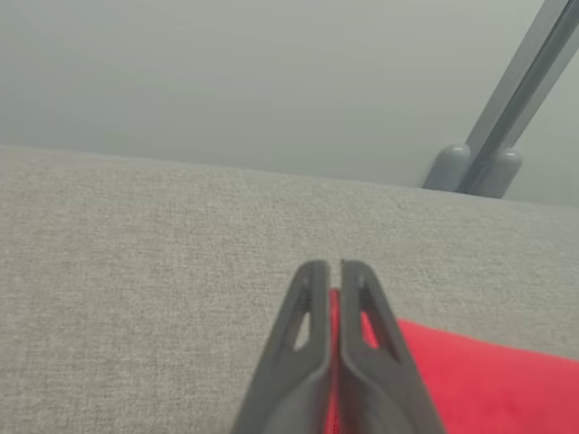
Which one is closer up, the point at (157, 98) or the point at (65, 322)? The point at (65, 322)
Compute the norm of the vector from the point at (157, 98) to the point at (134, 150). 6.0 cm
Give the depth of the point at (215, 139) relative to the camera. 55.9 cm
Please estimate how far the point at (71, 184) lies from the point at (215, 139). 31.4 cm
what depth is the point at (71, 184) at 25.3 cm
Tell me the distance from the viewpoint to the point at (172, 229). 24.0 cm
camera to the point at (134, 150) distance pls 54.8 cm
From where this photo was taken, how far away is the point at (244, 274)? 22.8 cm
